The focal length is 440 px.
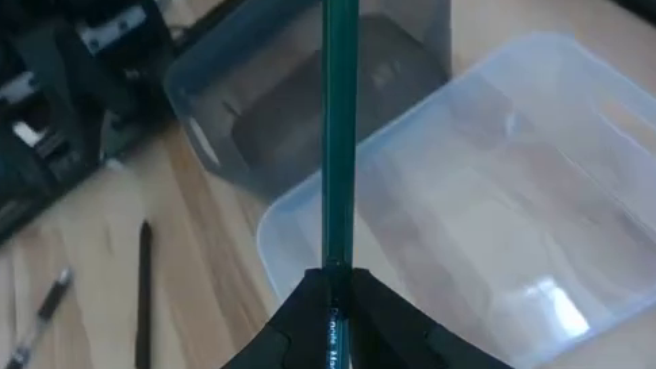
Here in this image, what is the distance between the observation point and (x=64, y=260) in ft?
1.389

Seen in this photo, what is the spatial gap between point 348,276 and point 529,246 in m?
0.209

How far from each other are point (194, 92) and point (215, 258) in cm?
16.2

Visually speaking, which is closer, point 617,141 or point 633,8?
point 617,141

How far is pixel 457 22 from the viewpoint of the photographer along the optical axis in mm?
366

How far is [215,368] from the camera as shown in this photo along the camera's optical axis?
0.312 meters

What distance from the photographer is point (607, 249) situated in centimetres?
25.7

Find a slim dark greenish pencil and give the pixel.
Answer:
(337, 125)

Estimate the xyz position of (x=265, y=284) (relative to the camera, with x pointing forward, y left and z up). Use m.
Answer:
(0.327, 0.048, -0.076)

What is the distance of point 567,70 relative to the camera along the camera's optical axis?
1.026ft

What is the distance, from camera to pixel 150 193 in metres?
0.416

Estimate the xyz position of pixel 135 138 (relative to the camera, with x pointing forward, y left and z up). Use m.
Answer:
(0.444, 0.200, 0.048)

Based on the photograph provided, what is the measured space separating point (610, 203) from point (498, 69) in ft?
0.399

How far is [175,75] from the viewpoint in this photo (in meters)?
0.376

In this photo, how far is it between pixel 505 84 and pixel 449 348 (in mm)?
295

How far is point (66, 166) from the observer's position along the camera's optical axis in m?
0.459

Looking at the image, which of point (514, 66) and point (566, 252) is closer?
point (566, 252)

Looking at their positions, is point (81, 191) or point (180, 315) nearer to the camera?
point (180, 315)
